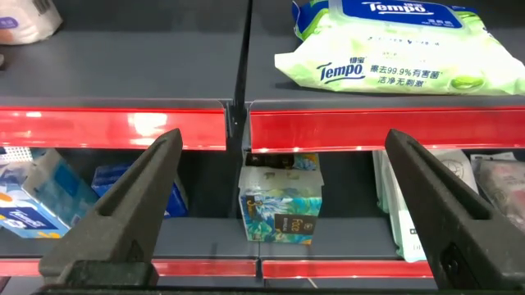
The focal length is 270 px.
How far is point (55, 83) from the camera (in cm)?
26.7
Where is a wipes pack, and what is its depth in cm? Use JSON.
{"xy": [385, 49], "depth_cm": 21.3}
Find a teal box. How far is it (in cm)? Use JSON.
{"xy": [279, 201], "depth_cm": 43.7}
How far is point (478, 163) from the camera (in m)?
0.687
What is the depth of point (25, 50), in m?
0.309
